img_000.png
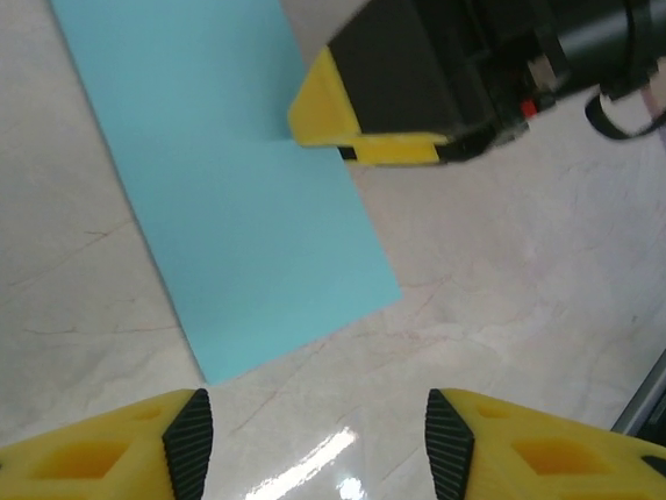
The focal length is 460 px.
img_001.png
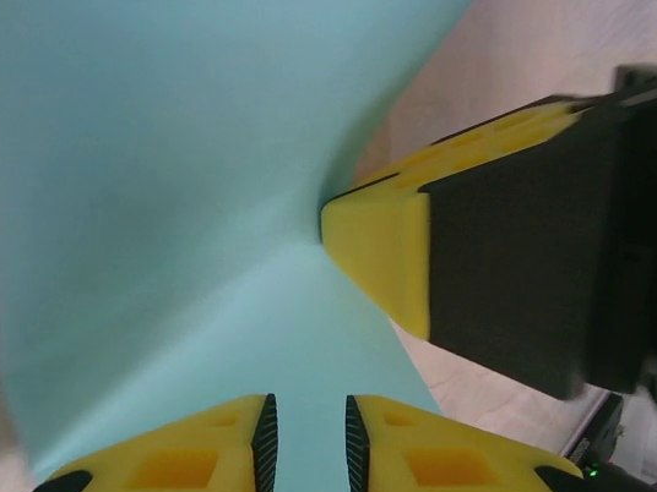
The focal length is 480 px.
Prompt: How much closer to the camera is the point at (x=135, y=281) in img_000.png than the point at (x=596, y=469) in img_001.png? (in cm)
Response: 20.1 centimeters

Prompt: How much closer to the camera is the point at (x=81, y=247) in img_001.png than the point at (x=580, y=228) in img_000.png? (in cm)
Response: 29.6 centimeters

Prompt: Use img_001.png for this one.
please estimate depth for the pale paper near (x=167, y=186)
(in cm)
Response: 9.7 centimeters

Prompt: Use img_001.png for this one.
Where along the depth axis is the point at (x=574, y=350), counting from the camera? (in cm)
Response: 9.9 centimeters

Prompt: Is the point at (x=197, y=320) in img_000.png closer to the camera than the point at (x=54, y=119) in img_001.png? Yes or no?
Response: no

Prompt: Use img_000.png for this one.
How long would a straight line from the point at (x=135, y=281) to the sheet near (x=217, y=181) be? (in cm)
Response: 5.8 centimeters

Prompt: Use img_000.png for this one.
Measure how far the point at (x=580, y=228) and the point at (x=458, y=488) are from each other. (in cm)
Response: 36.2 centimeters

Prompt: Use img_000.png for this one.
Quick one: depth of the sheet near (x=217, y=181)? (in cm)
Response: 21.0 centimeters

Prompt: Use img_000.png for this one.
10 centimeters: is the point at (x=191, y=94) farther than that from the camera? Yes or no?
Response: yes

